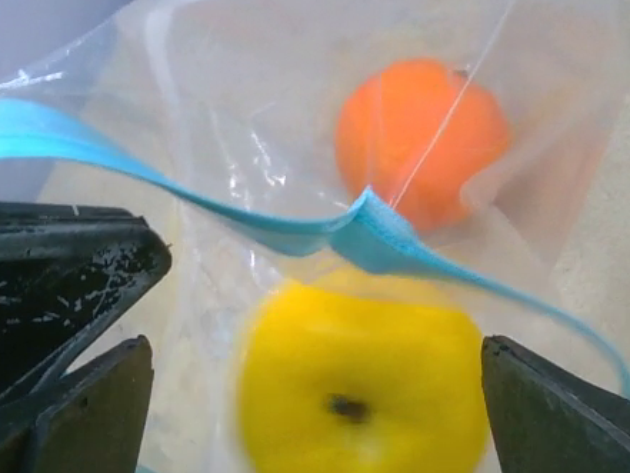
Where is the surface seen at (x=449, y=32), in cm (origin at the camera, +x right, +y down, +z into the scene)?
(7.0, -10.7, 32.7)

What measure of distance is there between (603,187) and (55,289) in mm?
236

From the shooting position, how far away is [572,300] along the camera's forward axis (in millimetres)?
266

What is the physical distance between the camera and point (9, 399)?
117 millimetres

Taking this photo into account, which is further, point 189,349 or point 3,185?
point 3,185

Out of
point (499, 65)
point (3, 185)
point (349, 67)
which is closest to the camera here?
point (499, 65)

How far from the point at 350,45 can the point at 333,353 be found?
0.25m

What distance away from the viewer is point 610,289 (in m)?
0.26

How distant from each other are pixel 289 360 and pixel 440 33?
0.23 metres

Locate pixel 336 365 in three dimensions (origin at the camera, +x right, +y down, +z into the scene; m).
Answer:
(0.005, 0.032, 0.153)

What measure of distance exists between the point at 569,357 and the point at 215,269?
0.21 metres

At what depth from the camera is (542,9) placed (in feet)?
0.99

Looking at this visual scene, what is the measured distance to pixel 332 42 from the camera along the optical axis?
14.35 inches

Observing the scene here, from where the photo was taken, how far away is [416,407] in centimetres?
15.2

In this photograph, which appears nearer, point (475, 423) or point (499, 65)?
point (475, 423)

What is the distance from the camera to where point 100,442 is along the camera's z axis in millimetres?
115

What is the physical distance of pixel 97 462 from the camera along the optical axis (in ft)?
0.37

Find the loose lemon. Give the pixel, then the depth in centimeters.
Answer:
(357, 423), 15.5 centimeters
